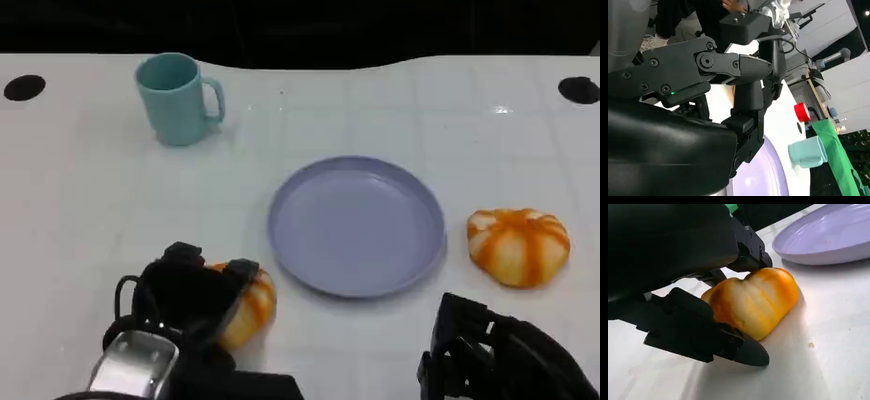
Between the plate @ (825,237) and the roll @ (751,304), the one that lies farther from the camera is the plate.
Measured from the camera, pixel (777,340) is 12.9 cm away.
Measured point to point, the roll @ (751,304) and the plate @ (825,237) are 18.8 cm apart.
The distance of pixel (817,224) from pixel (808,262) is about 14.0 cm.
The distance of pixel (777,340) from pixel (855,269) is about 10.5 cm.
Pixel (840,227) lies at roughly 23.5 cm from the camera.
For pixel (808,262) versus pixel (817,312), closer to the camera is pixel (817,312).
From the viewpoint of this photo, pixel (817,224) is 26.6 cm away.
